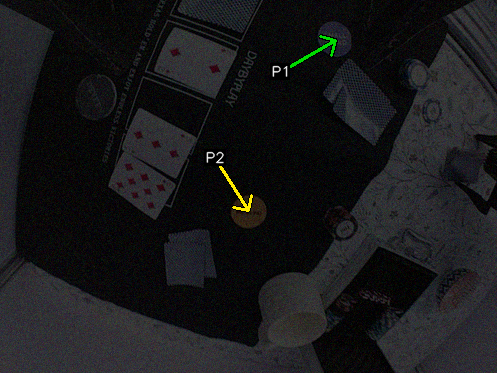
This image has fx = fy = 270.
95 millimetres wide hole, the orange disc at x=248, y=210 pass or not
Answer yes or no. Yes.
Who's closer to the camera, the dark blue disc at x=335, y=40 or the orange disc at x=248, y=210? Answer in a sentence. The nearer one is the dark blue disc.
